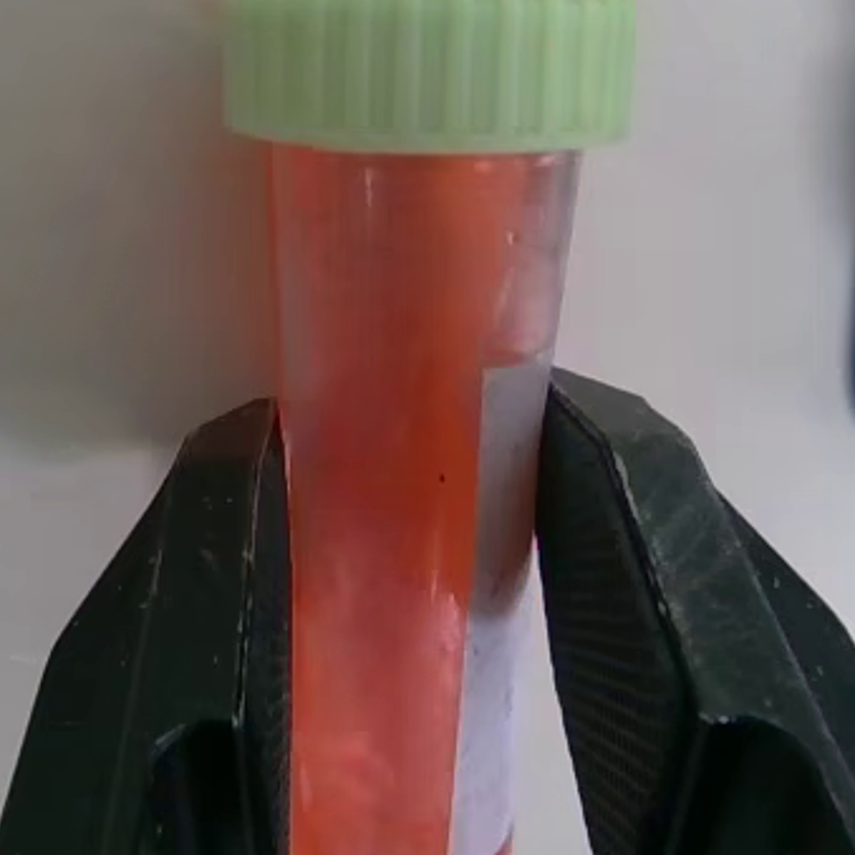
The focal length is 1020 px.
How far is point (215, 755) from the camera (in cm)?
6.2
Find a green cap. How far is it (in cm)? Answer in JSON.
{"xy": [455, 64], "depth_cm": 7.1}
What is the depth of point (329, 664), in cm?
9.6
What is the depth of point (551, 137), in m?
0.07
